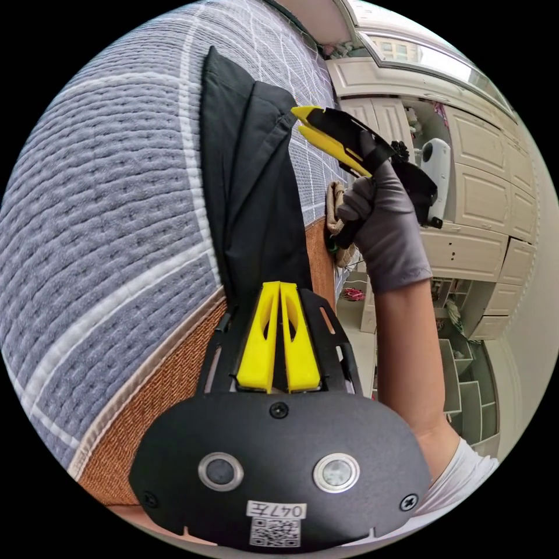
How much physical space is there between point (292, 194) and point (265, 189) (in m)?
0.14

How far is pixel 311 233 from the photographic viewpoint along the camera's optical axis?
693 millimetres

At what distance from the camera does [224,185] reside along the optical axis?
23.1 centimetres

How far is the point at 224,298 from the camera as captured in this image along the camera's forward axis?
0.27 m

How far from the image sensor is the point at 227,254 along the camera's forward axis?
10.11 inches

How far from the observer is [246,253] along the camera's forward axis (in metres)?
0.29

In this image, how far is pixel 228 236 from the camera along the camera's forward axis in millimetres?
255

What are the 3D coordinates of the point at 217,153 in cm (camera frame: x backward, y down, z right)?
(-19.7, -20.7, -10.3)

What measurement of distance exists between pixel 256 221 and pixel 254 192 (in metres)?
0.06

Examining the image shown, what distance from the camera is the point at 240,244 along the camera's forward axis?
11.17 inches

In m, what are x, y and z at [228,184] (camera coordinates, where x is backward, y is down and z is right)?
(-0.240, -0.169, -0.092)

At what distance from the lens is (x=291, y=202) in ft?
1.43

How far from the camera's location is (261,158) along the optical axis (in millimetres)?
284

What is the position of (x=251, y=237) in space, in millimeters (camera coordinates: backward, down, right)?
(-307, -92, -60)
